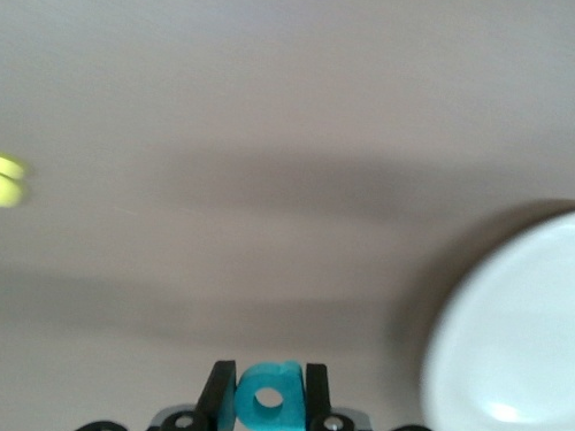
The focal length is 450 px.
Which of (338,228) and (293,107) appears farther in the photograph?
(338,228)

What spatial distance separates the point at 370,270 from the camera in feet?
0.834

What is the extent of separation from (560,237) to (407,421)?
0.152 metres

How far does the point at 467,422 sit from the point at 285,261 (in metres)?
0.166

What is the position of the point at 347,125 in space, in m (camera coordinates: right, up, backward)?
(0.031, 0.046, -0.230)

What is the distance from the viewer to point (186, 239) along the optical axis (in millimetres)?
239

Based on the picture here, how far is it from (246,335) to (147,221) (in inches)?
3.40

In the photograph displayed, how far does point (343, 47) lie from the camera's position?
0.219 m

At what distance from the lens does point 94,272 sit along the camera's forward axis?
23.9 cm

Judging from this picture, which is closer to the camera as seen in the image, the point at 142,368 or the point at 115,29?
the point at 115,29

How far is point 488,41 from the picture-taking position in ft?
0.738

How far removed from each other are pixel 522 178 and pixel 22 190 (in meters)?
0.265

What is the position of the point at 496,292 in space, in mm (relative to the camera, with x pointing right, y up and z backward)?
(125, -46, -261)

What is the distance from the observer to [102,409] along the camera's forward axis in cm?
26.3

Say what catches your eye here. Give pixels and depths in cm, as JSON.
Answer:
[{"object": "beige plate", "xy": [557, 347], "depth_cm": 27.8}]

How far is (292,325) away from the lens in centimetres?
26.0

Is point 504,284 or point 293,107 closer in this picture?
point 293,107

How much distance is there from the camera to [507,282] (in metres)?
0.260
